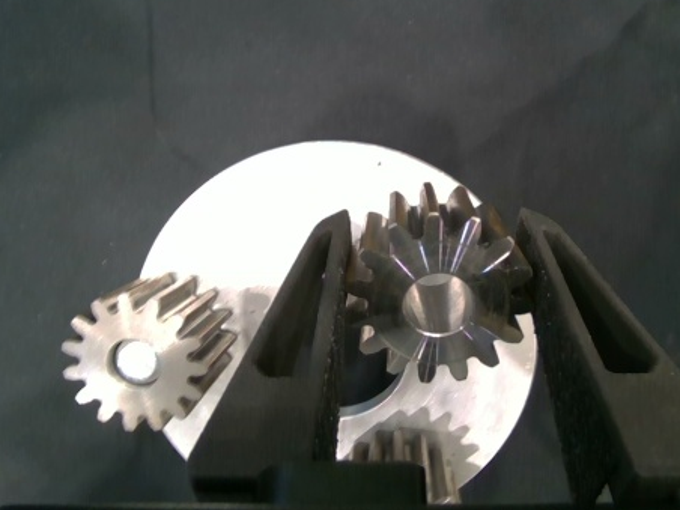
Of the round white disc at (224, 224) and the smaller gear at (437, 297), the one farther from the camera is the round white disc.
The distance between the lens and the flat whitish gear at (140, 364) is 142 mm.
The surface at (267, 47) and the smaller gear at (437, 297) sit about 103 mm from each other.
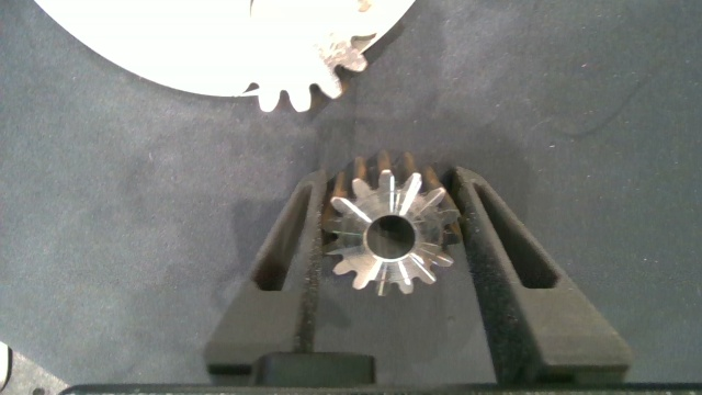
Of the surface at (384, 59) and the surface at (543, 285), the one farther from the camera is the surface at (384, 59).
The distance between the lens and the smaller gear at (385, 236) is 108 mm.
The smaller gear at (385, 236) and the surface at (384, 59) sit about 55 mm from each other.
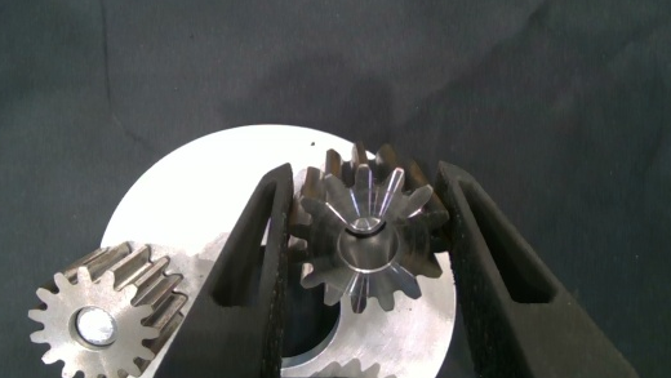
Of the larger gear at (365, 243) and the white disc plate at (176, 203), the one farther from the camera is the white disc plate.
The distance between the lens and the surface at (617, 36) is 149 mm.
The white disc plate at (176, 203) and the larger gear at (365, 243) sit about 79 mm from each other.
